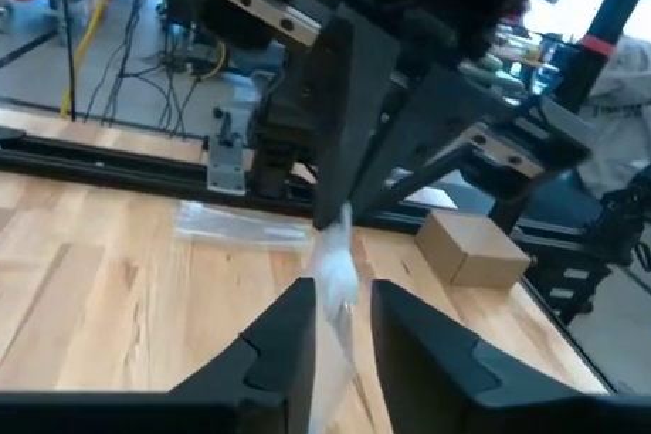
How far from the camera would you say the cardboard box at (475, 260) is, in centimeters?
57.9 centimeters
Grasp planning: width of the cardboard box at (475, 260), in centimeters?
14.1 centimeters
